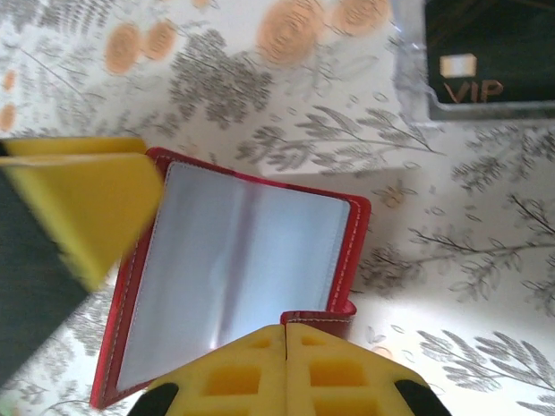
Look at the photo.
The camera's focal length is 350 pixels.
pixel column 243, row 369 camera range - 7.1 cm
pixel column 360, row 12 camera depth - 17.5 cm
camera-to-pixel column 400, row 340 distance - 15.5 cm
